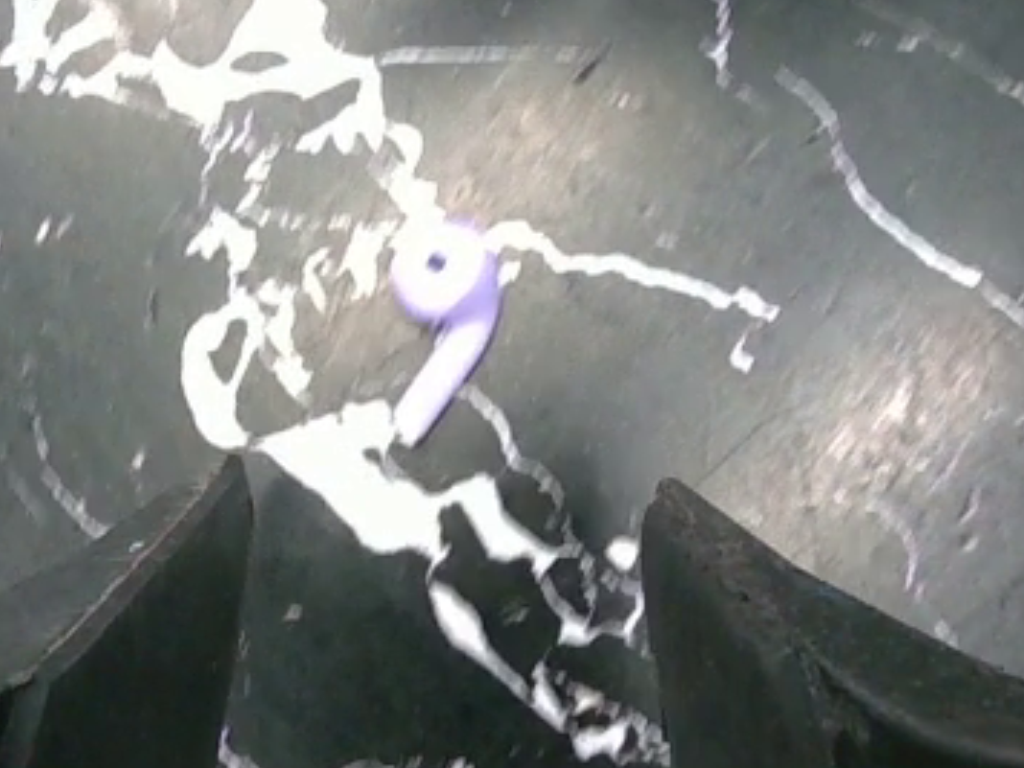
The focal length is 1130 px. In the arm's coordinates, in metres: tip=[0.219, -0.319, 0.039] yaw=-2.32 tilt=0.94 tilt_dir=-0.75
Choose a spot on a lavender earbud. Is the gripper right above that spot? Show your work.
Lavender earbud: pixel (447, 271)
Going straight down, the gripper lands at: (443, 493)
Offset right in the picture ≈ 0.000 m
Offset up in the picture ≈ 0.034 m
Picture right, in the arm's axes = (cos(yaw), sin(yaw)) = (cos(-2.32), sin(-2.32)) = (-0.681, -0.732)
Picture up, in the arm's axes = (-sin(yaw), cos(yaw)) = (0.732, -0.681)
Move = offset right × picture right + offset up × picture up = 0.000 × (-0.681, -0.732) + 0.034 × (0.732, -0.681) = (0.025, -0.023) m
Target = tip + move = (0.219, -0.319) + (0.025, -0.023) = (0.244, -0.342) m
Distance to move = √(0.025² + (-0.023)²) = 0.034 m
Lined up (within 0.02 m)? 0.034 ≥ 0.02, so no
